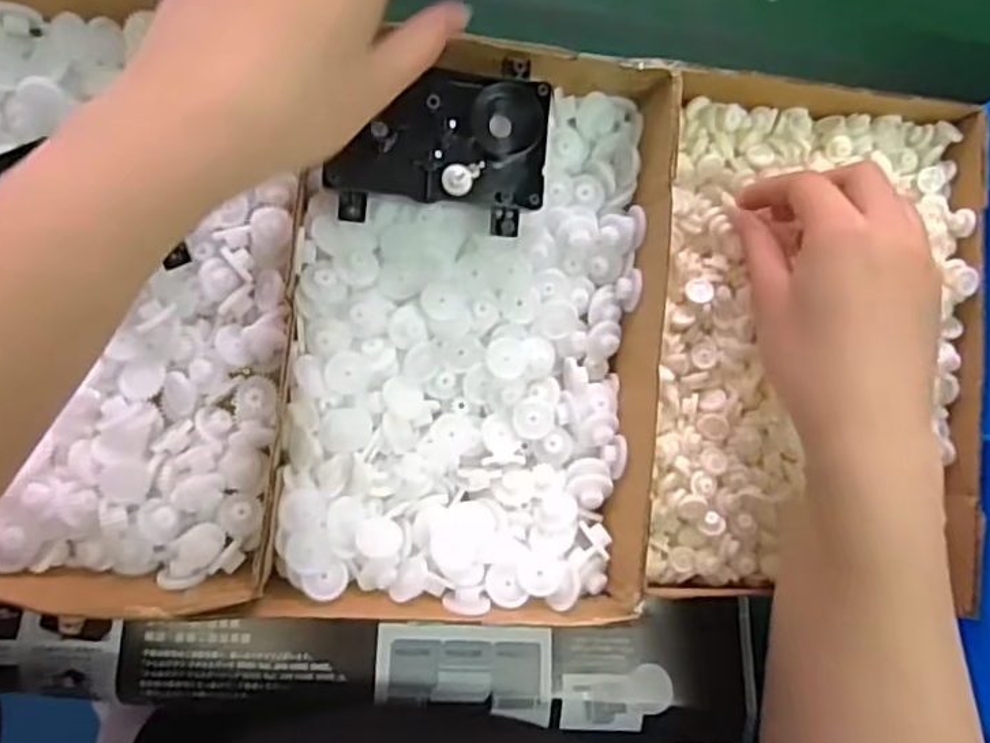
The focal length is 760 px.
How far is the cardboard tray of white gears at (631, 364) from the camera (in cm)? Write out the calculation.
Opposite edges: (490, 38), (437, 622)
True size ~ 28.5 cm
Apparent size = sqrt((490 - 437)**2 + (622 - 38)**2) = 586 px
Distance from the camera = focal length * true size / apparent size = 760 * 28.5 / 586 = 37.0 cm
